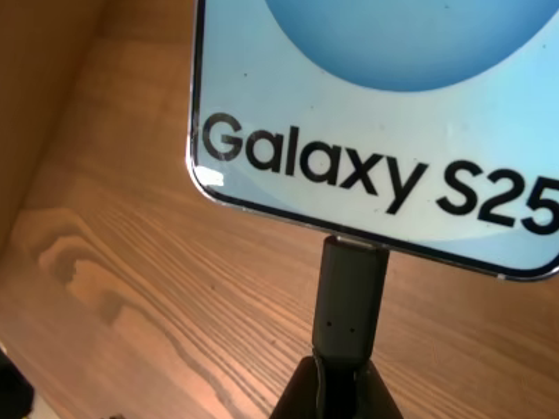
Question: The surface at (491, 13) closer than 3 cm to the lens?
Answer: No.

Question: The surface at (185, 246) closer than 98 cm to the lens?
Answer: Yes.

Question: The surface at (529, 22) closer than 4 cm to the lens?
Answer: No.

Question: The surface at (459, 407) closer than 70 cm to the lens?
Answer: Yes.

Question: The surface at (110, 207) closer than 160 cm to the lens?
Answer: Yes.

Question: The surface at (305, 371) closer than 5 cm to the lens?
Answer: No.

